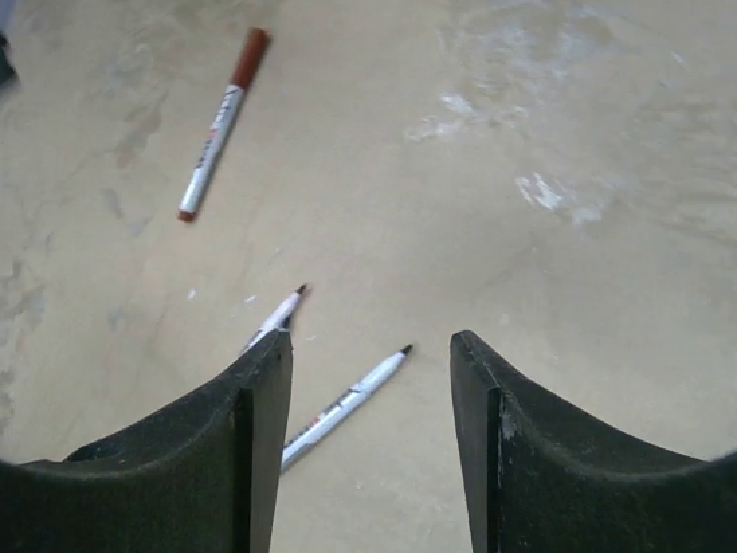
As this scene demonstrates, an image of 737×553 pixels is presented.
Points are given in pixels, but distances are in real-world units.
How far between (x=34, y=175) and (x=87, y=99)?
9.2cm

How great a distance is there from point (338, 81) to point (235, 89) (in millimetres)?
82

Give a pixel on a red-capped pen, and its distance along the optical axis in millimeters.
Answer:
(223, 122), 403 millimeters

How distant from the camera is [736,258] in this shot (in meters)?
0.235

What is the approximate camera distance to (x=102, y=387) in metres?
0.435

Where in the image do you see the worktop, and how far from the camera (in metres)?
[669, 220], 0.251 metres

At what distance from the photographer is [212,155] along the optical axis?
40.4 centimetres

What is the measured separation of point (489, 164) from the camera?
0.300 meters

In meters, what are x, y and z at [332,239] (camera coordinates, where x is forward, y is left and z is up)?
(0.345, 0.021, 0.022)

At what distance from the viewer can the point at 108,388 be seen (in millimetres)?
432

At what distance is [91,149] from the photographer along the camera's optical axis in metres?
0.493

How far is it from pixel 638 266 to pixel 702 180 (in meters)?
0.045

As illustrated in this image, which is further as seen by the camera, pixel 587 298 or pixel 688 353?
pixel 587 298

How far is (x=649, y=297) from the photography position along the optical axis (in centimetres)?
25.0

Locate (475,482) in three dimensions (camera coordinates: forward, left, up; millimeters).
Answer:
(113, -21, -40)

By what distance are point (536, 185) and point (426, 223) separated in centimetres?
6.1

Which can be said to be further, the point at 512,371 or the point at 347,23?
the point at 347,23

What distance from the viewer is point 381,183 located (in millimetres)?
333
